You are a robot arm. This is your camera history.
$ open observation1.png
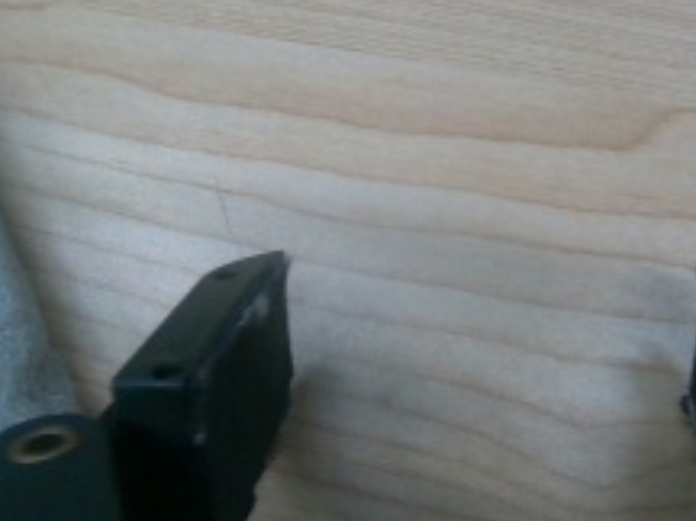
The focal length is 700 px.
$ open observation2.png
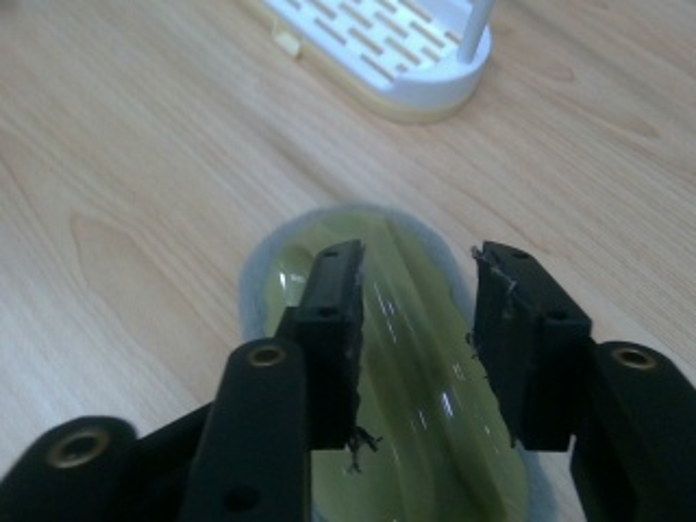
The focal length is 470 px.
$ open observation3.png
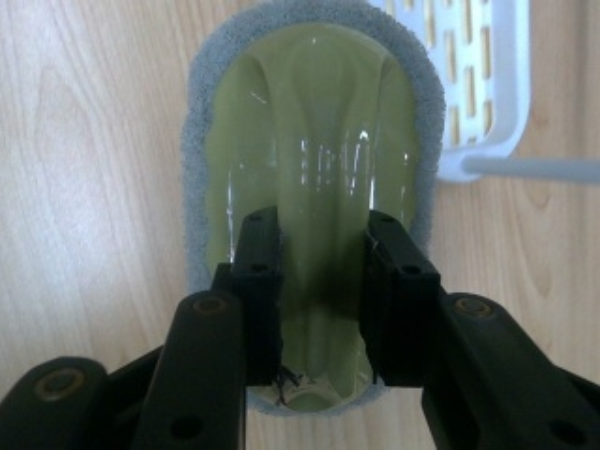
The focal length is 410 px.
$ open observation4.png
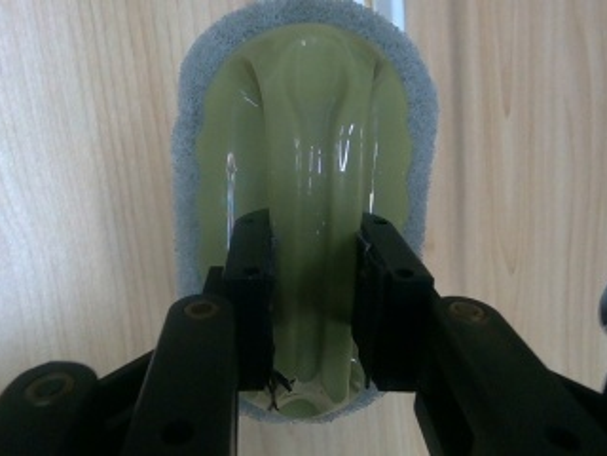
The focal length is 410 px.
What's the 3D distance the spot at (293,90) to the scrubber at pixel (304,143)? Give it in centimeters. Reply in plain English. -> Estimated: 1.2 centimeters.
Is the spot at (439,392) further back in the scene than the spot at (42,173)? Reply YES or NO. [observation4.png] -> NO
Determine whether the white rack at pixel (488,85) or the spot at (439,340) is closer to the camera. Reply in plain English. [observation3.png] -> Looks like the spot at (439,340).
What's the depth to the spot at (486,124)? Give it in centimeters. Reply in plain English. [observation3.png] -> Estimated at 19.3 centimeters.
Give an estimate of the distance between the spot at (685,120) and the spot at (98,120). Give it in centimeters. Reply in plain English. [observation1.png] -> Roughly 11.2 centimeters.
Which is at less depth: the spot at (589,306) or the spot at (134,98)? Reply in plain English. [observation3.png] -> Should be the spot at (134,98).
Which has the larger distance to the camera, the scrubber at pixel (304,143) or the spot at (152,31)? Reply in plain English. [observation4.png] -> I'd go with the spot at (152,31).
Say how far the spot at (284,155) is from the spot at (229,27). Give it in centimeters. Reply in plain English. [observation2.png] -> Roughly 8.3 centimeters in a straight line.
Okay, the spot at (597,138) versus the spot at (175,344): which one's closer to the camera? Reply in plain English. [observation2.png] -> The spot at (175,344), by the look of it.
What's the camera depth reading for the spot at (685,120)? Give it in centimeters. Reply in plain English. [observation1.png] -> I'd estimate 12.8 centimeters.
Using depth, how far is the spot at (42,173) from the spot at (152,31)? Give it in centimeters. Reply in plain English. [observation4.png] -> roughly 7.9 centimeters
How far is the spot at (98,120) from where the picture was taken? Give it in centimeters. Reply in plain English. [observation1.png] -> It's roughly 14.1 centimeters from the lens.
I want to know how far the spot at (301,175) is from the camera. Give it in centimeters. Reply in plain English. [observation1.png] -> Approximately 13.0 centimeters.
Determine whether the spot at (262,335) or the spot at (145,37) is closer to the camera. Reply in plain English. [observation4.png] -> The spot at (262,335) is closer.
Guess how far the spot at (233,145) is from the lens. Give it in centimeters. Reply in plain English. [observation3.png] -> Roughly 9.7 centimeters.
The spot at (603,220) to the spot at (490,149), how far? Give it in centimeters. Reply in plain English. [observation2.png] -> ~6.0 centimeters
